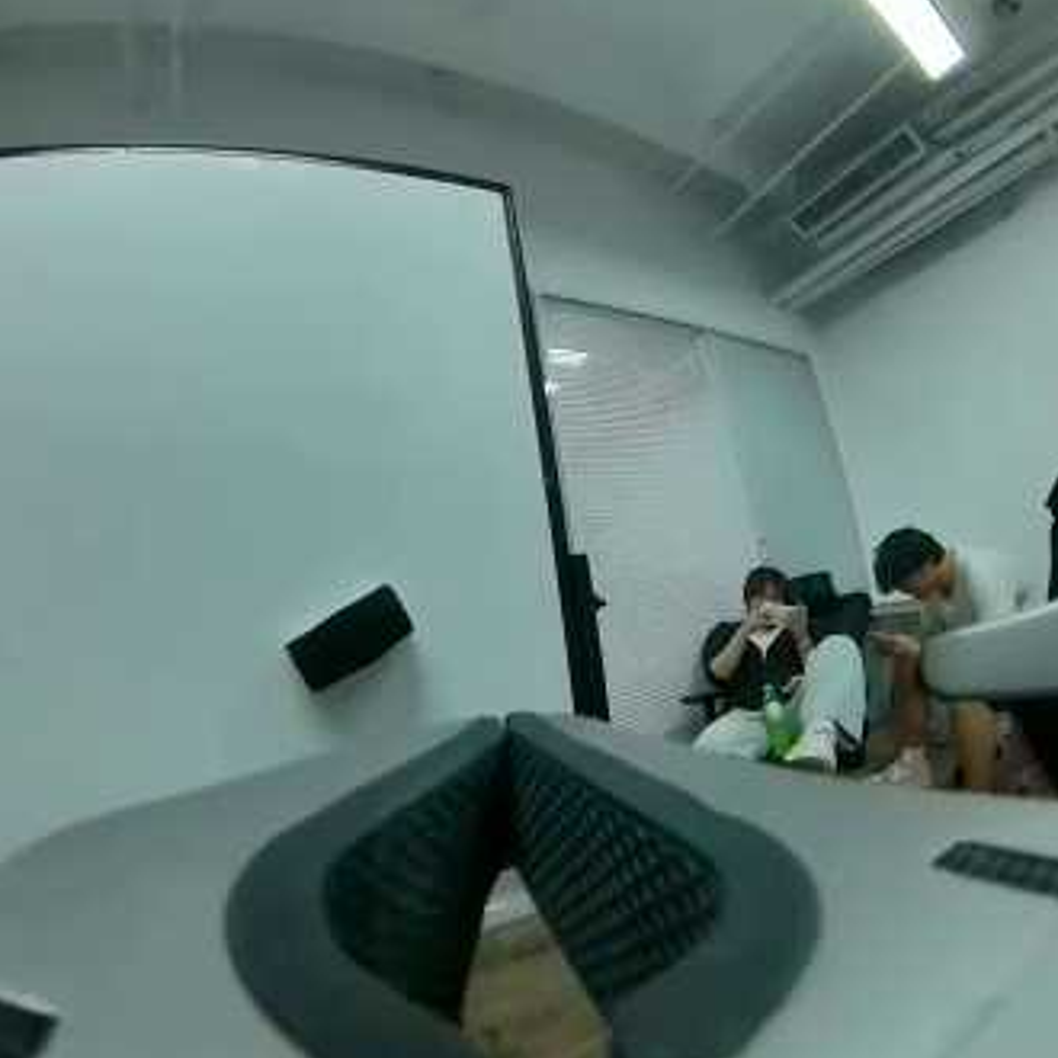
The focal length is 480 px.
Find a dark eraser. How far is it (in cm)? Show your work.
Pixel: (347, 636)
Edge pixels: (300, 670), (402, 609)
Apparent span = sqrt((402 - 300)**2 + (670 - 609)**2) = 119 px
True span ~ 10.5 cm
Depth = focal length * true span / apparent span = 480 * 10.5 / 119 = 42.4 cm
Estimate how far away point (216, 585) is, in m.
0.401
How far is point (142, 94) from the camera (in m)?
1.464
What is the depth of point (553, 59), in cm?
195.6
